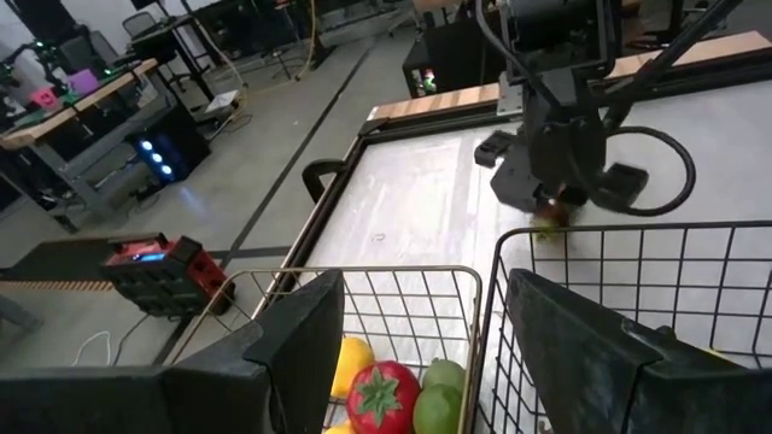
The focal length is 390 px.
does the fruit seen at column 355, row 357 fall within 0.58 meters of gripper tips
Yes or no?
yes

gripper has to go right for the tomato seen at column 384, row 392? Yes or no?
no

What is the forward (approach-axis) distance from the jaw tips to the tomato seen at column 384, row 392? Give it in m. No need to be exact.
0.17 meters

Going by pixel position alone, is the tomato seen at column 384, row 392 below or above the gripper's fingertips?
below

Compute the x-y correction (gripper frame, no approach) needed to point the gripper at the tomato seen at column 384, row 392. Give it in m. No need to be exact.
0.02 meters left and 0.20 meters down

